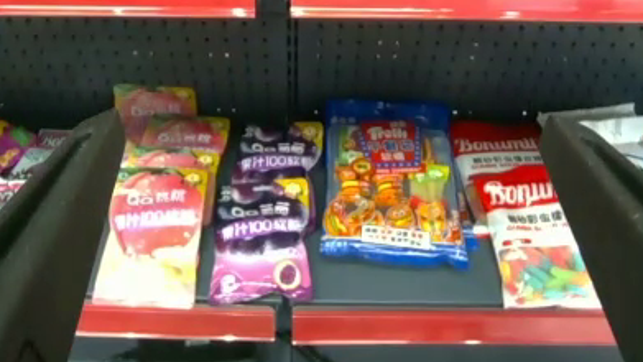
- candy bags visible? True or false?
- True.
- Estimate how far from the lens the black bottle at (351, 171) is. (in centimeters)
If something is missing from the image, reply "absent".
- absent
